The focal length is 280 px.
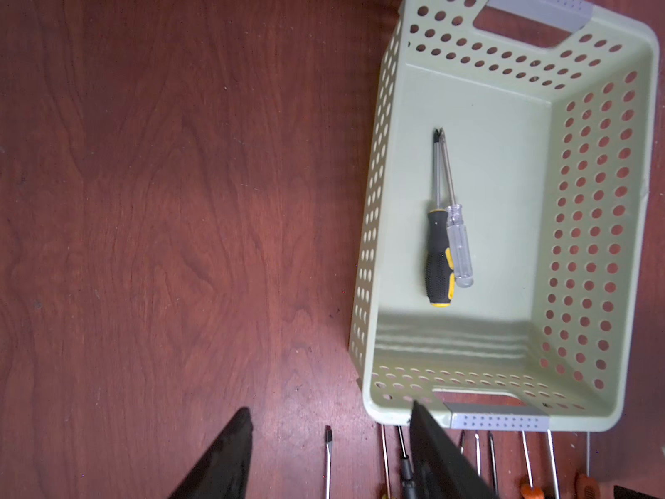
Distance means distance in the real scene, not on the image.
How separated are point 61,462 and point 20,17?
34.1 centimetres

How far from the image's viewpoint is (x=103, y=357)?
235mm

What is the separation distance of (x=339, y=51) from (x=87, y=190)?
0.250 m

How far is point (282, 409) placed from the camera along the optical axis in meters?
0.255

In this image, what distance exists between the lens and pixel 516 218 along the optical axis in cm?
29.1

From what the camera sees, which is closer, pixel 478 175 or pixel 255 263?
pixel 255 263

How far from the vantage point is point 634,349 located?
31.0 centimetres

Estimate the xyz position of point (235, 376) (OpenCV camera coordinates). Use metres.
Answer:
(-0.087, 0.107, 0.250)

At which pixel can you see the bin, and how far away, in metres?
(502, 173), 0.290 metres

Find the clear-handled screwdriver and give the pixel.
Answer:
(458, 246)

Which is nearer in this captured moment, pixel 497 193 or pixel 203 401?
pixel 203 401

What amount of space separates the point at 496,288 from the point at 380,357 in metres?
0.138

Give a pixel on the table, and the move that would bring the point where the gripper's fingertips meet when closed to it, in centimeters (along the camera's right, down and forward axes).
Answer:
(113, 216), offset (-18.6, -7.7, 14.3)

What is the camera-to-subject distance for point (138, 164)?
0.242 metres

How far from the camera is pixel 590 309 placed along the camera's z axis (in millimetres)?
241

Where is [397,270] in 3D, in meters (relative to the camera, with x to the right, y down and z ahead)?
(0.064, 0.019, 0.272)

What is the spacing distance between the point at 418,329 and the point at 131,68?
338 millimetres

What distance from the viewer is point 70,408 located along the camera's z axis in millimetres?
230

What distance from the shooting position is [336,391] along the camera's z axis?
0.263 metres
